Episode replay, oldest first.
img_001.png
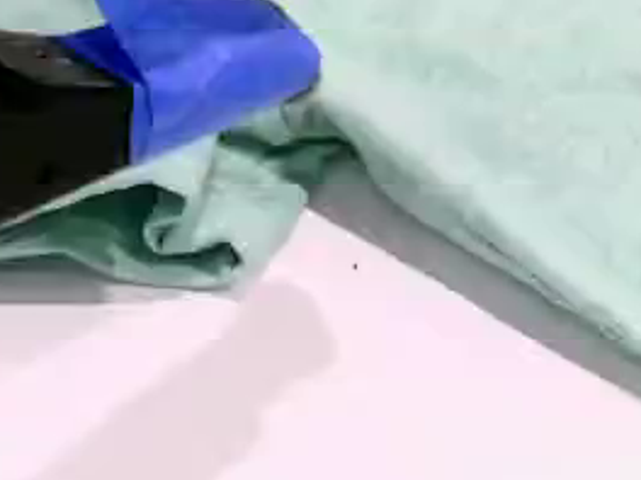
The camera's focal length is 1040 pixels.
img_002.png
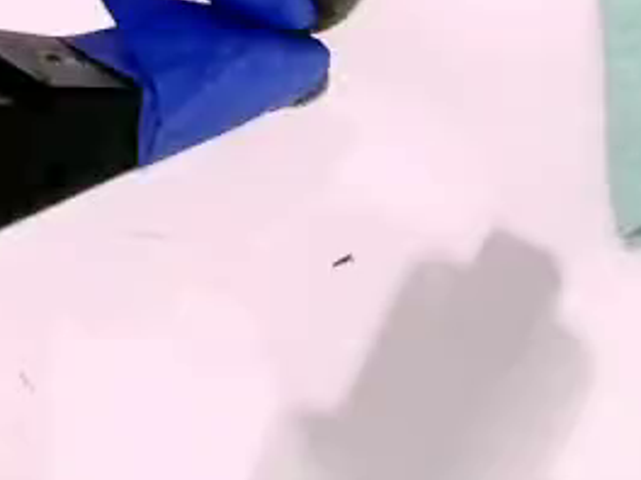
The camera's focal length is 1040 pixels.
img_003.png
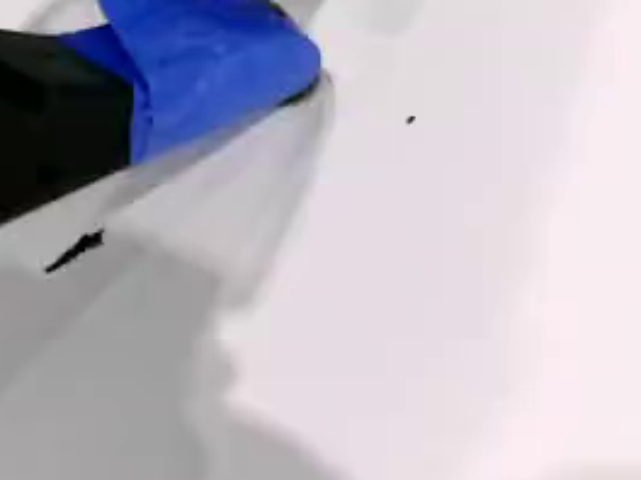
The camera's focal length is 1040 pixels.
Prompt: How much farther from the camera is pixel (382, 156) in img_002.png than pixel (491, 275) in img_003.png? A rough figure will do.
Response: 9 cm

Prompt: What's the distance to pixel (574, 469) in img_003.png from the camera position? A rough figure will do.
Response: 10 cm

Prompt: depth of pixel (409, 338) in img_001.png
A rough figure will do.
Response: 15 cm

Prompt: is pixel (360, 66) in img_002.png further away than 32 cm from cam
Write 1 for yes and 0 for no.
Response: 0

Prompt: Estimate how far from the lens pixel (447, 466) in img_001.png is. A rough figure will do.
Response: 14 cm

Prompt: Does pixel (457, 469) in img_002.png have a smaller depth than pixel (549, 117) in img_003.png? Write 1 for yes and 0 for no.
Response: 0

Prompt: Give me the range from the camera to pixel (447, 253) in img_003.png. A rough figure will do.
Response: 11 cm

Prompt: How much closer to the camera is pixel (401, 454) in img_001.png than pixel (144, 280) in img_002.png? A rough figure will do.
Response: 10 cm

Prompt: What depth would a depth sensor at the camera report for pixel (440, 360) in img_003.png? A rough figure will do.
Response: 11 cm

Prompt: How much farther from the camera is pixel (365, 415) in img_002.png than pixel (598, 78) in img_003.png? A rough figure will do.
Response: 10 cm

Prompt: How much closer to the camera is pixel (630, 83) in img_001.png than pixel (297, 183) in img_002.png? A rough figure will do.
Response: 4 cm

